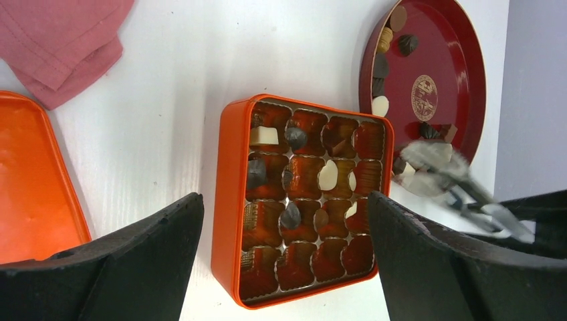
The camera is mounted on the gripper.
L/R offset to the orange lid located at [44, 229] from the tips? [mm] Reply in plain English.
Answer:
Best guess: 174 mm to the left.
The orange lid located at [44, 229]: how far in front of the fingers, along the direction the hand points? [mm] Reply in plain English.
Answer:
Roughly 14 mm ahead of the tips.
Where does the red plate located at [438, 75] sit, left or right, with respect to the gripper? Reply in plain English.
Answer:
Should be right.
